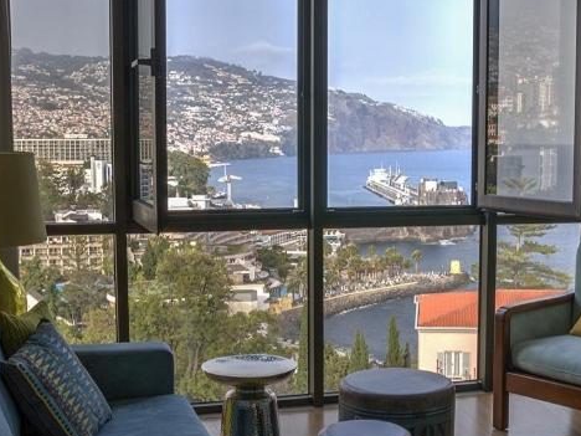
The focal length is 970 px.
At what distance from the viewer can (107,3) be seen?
15.3 feet

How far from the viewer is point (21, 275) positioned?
15.2ft

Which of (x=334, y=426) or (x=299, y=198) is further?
(x=299, y=198)

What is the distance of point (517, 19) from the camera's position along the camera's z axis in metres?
4.74

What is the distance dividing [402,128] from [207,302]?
1.35 metres

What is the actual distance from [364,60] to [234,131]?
76cm

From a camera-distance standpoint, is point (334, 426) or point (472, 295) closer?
point (334, 426)

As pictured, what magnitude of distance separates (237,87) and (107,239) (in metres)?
0.97

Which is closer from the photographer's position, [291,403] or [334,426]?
[334,426]

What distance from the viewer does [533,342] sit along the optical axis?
456cm

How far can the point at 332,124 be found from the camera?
16.4 ft

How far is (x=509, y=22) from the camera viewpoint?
15.7 feet

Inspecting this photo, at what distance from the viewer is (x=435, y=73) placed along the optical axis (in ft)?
16.7

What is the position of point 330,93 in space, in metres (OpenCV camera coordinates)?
(0.21, -0.63, 4.96)

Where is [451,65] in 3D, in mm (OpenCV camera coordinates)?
(845, -802, 5092)

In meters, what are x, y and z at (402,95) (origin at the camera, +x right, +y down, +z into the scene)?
(0.58, -0.64, 5.05)

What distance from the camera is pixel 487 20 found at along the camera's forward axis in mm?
4928

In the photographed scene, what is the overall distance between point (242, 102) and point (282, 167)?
0.38m

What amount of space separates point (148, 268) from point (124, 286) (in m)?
0.15

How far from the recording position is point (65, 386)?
3.09 metres

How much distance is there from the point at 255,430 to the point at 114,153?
1598 millimetres
